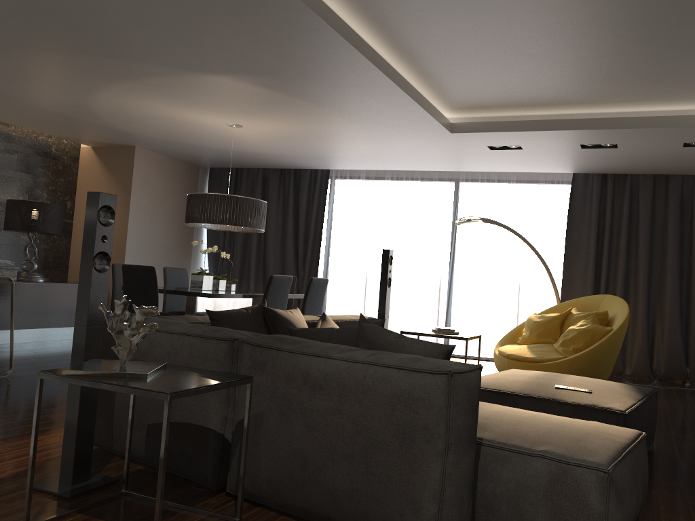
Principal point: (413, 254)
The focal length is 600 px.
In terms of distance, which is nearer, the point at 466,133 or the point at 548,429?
the point at 548,429

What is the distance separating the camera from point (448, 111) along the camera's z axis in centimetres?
588

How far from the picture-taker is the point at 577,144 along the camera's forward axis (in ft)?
19.8

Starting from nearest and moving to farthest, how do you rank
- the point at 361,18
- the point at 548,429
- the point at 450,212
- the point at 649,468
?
the point at 548,429, the point at 649,468, the point at 361,18, the point at 450,212

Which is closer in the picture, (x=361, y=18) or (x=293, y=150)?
(x=361, y=18)

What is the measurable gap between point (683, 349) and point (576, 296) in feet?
4.54

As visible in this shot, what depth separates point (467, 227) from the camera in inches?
328

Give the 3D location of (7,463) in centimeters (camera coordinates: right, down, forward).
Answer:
(-189, 97, 278)

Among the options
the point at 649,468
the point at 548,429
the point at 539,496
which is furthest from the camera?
the point at 649,468

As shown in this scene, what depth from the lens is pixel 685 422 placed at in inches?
191

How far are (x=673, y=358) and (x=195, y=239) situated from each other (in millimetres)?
6834

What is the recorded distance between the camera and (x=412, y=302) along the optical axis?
8442 millimetres

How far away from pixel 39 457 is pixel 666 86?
487cm

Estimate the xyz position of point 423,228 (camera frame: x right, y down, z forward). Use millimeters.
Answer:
(142, -363, 8452)

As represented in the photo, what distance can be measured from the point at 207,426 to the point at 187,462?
0.67 ft

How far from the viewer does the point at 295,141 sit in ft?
22.4

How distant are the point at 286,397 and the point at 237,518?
0.49m

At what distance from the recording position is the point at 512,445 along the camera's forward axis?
88.7 inches

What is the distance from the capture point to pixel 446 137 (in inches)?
242

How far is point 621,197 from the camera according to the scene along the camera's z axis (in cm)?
749

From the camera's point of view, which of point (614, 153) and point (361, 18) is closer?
point (361, 18)

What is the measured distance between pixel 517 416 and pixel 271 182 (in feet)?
23.1

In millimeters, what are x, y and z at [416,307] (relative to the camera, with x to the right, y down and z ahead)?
(45, 748, 8412)
